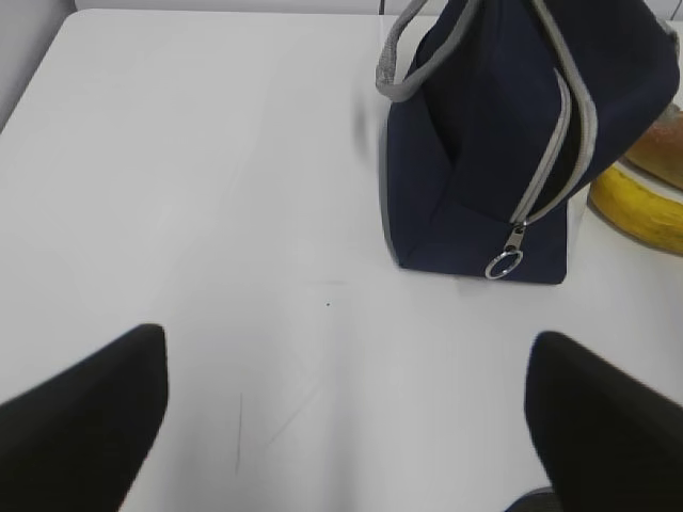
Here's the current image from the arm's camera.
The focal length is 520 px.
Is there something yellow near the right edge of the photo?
Yes, there is a yellow object near the right edge.

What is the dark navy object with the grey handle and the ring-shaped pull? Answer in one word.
Bag

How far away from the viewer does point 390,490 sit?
The depth is 32.2 cm.

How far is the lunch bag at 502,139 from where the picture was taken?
Around 30.8 cm.

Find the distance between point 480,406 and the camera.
Point 480,406 sits about 35.6 cm away.

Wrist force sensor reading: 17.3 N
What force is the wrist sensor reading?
17.3 N

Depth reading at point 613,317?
Somewhere near 40.0 cm.

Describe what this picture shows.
A navy bag with grey trim and a zipper stands on a white table, with a yellow item and a brownish item beside it and dark gripper fingers in the lower corners.

